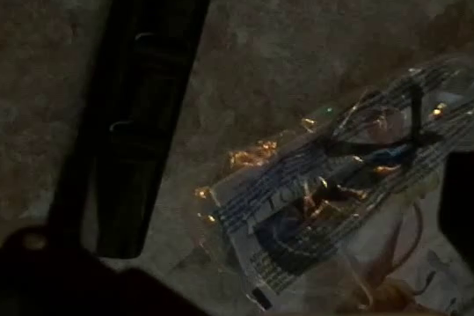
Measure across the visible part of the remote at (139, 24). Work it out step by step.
Actual size ≈ 4.7 cm
Opposite edges: (107, 16), (199, 41)
Size in the image = √((199 - 107)² + (41 - 16)²) = 95 px
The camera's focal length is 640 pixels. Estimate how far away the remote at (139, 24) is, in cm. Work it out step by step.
Depth = focal length · actual size / size in the image = 640 · 4.7 / 95 = 31.7 cm
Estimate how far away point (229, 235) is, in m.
0.363
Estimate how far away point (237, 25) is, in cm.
35.4
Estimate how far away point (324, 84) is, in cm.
37.9
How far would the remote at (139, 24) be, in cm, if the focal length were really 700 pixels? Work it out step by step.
Depth = focal length · actual size / size in the image = 700 · 4.7 / 95 = 34.6 cm
